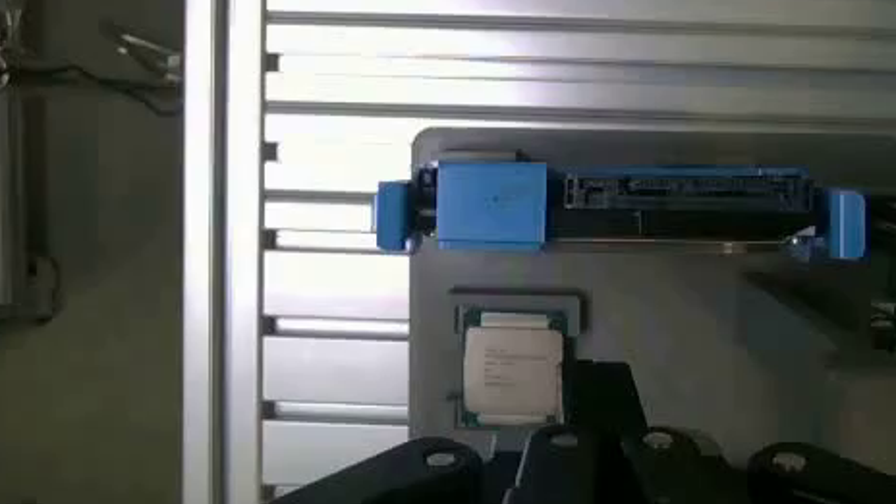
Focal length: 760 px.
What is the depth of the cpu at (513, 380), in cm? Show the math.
Actual size ≈ 4.2 cm
Opposite edges: (513, 327), (513, 425)
Size in the image = 425 - 327 = 98 px
Depth = focal length · actual size / size in the image = 760 · 4.2 / 98 = 32.6 cm
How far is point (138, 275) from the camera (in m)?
1.18
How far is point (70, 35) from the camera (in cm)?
113.3
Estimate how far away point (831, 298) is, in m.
0.33
